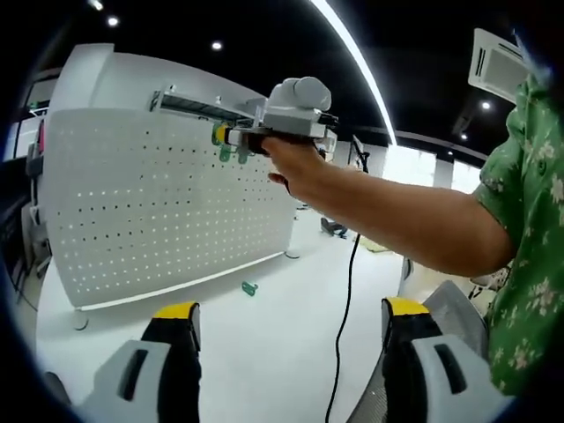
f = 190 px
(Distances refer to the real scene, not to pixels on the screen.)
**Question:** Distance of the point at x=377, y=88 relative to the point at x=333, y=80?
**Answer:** 1073 mm.

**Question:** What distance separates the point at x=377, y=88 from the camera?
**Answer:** 2027 mm.

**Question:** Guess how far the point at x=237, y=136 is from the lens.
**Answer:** 233 mm.

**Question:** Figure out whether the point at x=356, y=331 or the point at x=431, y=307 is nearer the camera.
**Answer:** The point at x=431, y=307.

